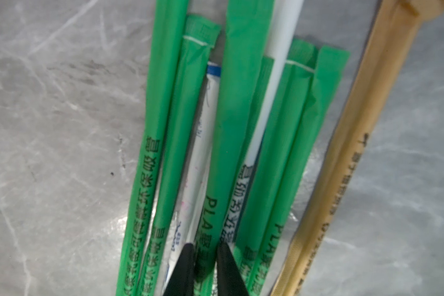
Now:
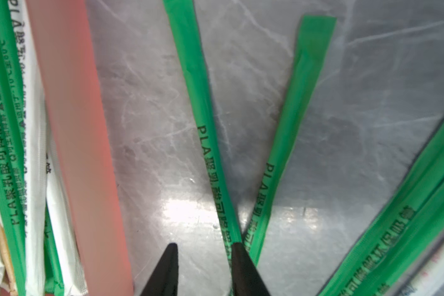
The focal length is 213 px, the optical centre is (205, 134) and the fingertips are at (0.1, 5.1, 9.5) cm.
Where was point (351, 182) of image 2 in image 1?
[52, 124]
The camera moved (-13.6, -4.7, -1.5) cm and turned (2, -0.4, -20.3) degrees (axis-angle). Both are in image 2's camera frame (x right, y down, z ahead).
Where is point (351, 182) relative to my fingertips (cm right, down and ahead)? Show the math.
Same point in image 1: (52, 124)
Lens distortion: small
With the camera's turn undone = (52, 124) rotated by (-2, 0.4, 20.3) degrees = (67, 80)
Shift in x = 67 - 351 = -284 px
Pixels from centre = 67 - 205 = -138 px
Depth = (focal length * move right - pixels from centre * move ahead) / shift = (213 * (-13.6) - (-138) * (-1.5)) / (-284) = (-2896.8 - 207) / (-284) = -3103.8 / (-284) = 10.9 cm
Right of the camera: about 7.5 cm
Down from the camera: about 2.3 cm
From the fingertips = (right, down, depth) - fingertips = (7.5, 2.3, 10.9) - (0.1, 5.1, 9.5) = (7.4, -2.8, 1.4) cm
If I closed now, would that point be between the fingertips? no
